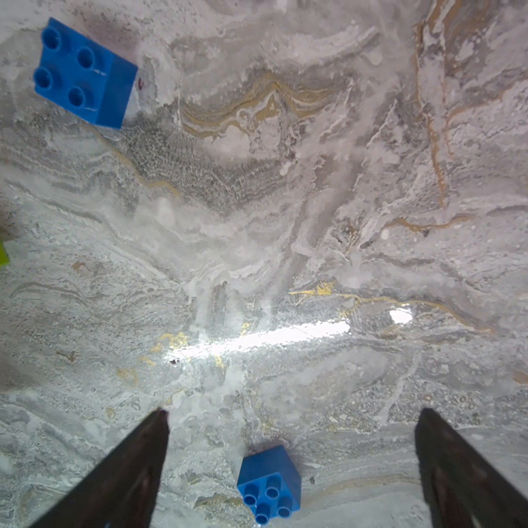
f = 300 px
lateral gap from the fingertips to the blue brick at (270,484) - 12 millimetres left
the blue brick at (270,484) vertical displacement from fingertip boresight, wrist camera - 114 millimetres down
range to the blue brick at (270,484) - 186 millimetres
